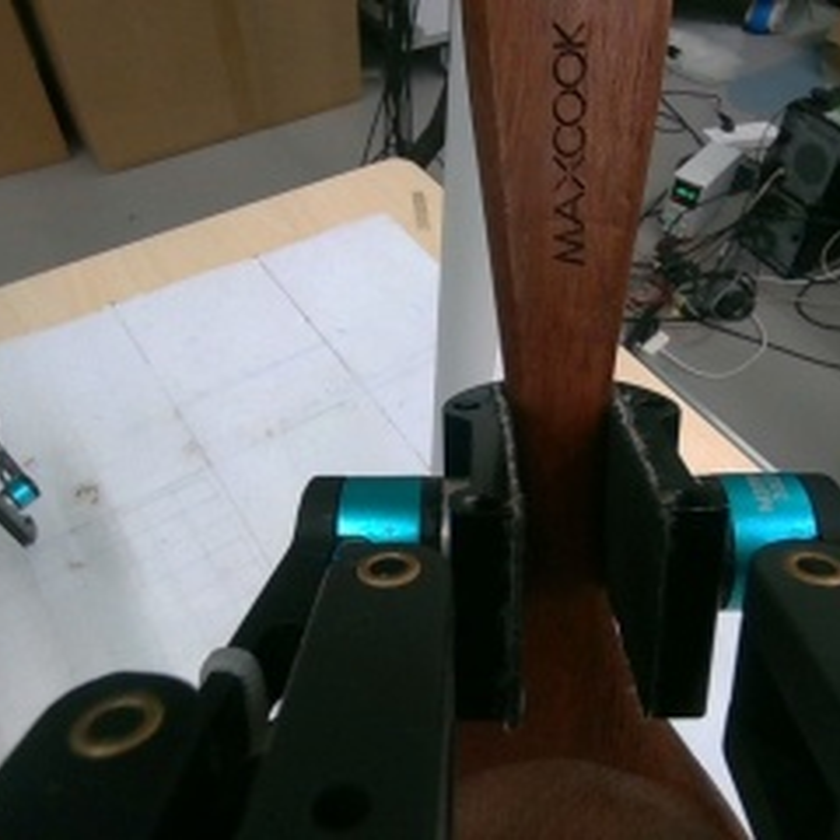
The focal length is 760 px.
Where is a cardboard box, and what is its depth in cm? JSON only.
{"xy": [180, 71], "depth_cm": 180.8}
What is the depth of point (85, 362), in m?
0.583
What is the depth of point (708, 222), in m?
1.769
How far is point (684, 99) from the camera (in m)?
2.235
